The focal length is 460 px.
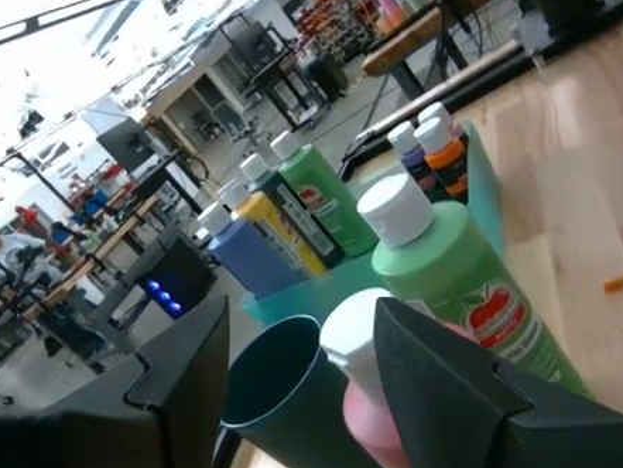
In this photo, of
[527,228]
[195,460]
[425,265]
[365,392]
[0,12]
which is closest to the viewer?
[195,460]

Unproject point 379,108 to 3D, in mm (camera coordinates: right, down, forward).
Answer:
(568, -1072, 4002)

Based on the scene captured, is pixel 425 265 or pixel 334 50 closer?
pixel 425 265

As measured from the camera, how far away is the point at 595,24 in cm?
60.2

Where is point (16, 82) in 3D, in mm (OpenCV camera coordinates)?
(-2538, -1304, 3718)

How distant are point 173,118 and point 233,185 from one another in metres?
4.50

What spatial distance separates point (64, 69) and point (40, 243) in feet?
6.46

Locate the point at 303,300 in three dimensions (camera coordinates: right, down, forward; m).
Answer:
(-0.009, 0.063, 0.437)

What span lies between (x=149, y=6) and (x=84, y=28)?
731mm

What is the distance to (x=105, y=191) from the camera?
3461 mm

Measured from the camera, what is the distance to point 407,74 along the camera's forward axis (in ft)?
5.79

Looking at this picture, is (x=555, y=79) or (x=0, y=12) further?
(x=0, y=12)

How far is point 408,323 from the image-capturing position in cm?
9.1

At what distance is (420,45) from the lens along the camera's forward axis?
5.406 feet

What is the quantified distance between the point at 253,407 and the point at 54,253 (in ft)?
10.34

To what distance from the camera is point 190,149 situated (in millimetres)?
4675

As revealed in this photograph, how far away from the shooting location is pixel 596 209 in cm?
36.2

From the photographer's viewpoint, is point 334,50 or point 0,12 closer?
point 0,12

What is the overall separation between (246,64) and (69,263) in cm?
288.2

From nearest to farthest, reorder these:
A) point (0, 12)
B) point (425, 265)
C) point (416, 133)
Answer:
point (425, 265) < point (416, 133) < point (0, 12)

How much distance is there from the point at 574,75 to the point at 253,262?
1.428 feet

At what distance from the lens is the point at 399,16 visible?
71.52 inches

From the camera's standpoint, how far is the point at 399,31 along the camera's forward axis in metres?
1.75
